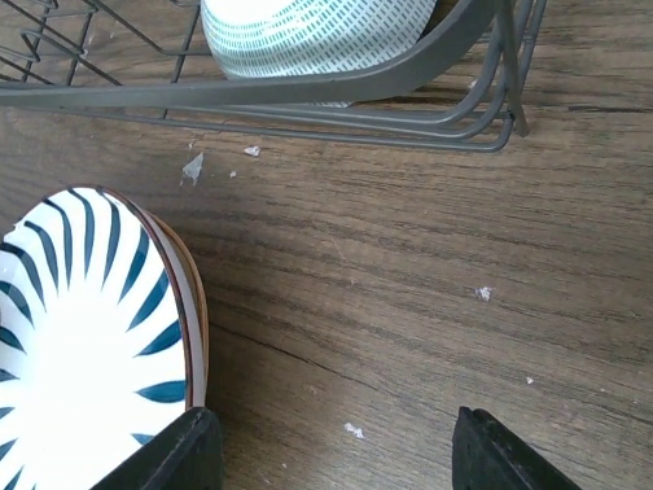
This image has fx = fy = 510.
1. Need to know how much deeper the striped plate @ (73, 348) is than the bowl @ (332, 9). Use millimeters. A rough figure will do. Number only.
75
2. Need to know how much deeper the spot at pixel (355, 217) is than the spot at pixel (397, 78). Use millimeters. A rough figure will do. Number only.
130
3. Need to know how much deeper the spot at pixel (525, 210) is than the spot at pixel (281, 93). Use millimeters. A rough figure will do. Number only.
71
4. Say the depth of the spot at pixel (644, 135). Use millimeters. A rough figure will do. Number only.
174
